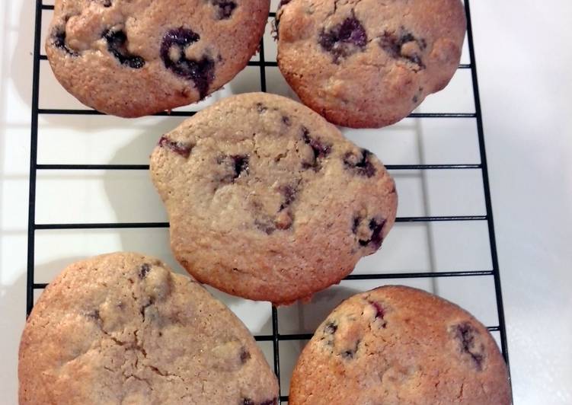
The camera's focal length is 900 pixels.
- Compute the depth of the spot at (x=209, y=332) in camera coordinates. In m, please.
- approx. 0.353m
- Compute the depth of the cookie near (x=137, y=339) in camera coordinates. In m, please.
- approx. 0.346m
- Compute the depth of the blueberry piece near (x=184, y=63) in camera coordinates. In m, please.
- approx. 0.374m
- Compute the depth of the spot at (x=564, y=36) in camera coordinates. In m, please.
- approx. 0.457m
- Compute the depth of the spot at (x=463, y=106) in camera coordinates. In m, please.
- approx. 0.441m
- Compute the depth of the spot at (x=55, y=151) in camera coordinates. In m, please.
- approx. 0.408m
